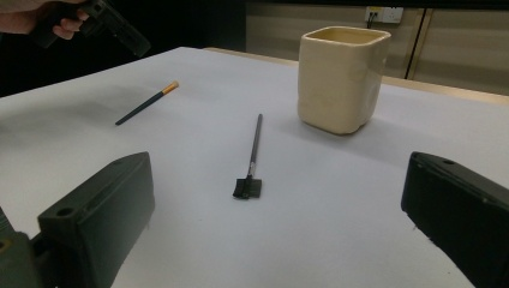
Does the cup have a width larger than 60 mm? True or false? True
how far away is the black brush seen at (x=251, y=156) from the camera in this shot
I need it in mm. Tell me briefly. Approximately 291 mm.
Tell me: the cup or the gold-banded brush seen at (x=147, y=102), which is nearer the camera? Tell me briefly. Pretty sure it's the cup.
